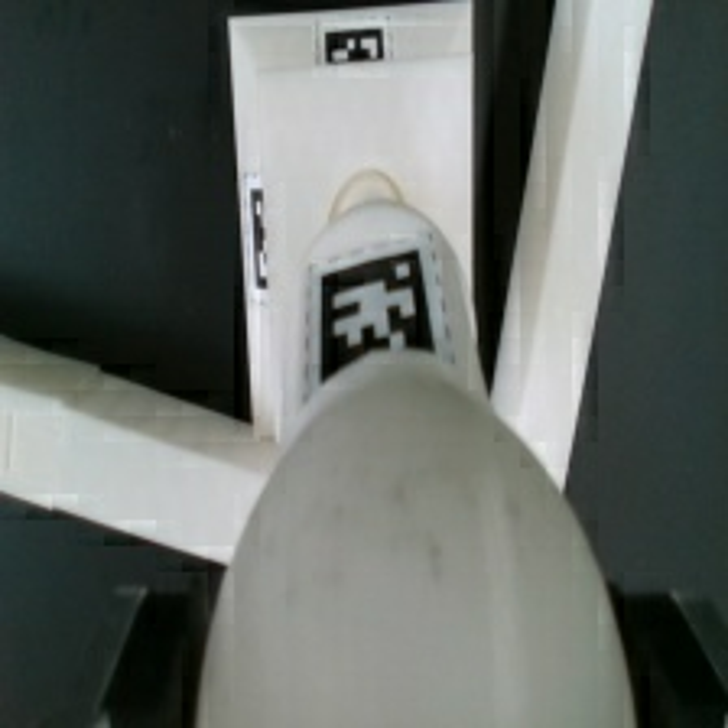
How far does pixel <534, 264> lie from the point of view of this shot, in cm?
Approximately 18.6 cm
Checking: how far is pixel <576, 180> from my camera right now, in cm?
Approximately 17.5 cm
Distance of pixel <674, 437> from the lens, in cm?
Approximately 22.2 cm
Need the farther of pixel <622, 580> and pixel <167, 401> from the camera.
Pixel <622, 580>
Pixel <534, 264> to pixel <622, 580>, how far, in cm?
Approximately 9.9 cm
Find the distance between pixel <502, 177> and the camera. (in cm)
Approximately 20.3 cm
I'm checking: pixel <554, 121> further than 36 cm from the camera?
No
